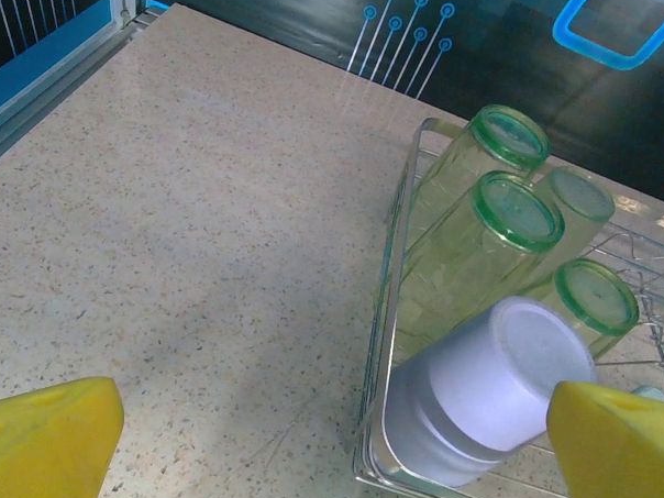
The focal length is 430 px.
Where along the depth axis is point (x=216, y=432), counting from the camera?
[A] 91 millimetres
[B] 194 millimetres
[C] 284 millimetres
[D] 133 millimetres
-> C
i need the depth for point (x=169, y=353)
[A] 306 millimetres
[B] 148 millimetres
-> A
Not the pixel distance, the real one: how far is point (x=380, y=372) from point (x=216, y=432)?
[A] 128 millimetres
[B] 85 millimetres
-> A
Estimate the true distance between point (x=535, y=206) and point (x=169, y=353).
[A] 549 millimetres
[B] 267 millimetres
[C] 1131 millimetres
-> B
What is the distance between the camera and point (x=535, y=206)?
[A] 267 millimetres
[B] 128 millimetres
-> A
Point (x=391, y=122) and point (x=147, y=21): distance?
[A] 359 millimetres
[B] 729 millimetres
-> A
